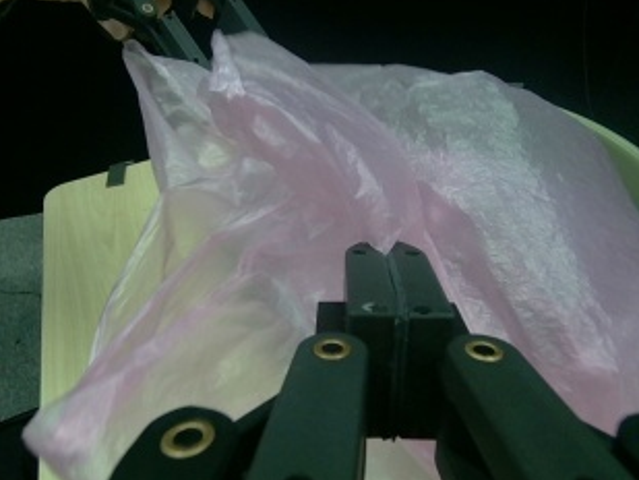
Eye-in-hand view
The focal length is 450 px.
Question: From the camera's point of view, is the surface at (364,261) more than 25 centimetres away? (yes/no)
Answer: no

Question: From the camera's point of view, is the surface at (383,46) more than 80 centimetres away? (yes/no)
Answer: yes

Question: From the camera's point of view, is the surface at (631,56) more than 300 centimetres away? (yes/no)
Answer: no

Question: From the camera's point of view, is the surface at (73,230) more than 35 centimetres away? (yes/no)
Answer: yes

Question: From the camera's point of view, is the surface at (23,205) more than 52 centimetres away? (yes/no)
Answer: yes

Question: From the camera's point of view, is the surface at (344,396) more than 10 centimetres away? (yes/no)
Answer: no

Question: Give me the range from the camera to the surface at (600,98). (Unit: centimetres) Round it. Don't use digits.
Answer: one hundred fifty-one centimetres

Question: How far is the surface at (73,230) located from the surface at (631,56), in centimetres? Round it. Don't use digits.
Answer: one hundred sixty-two centimetres

